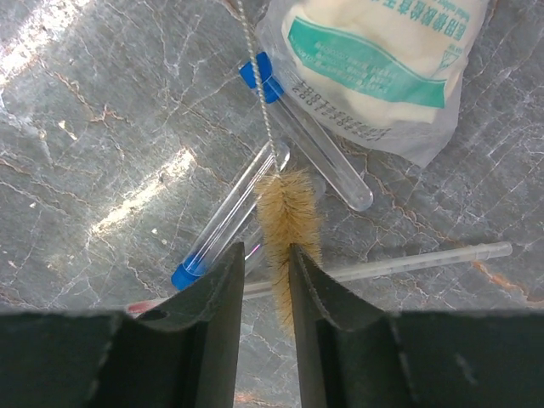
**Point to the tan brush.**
287,213

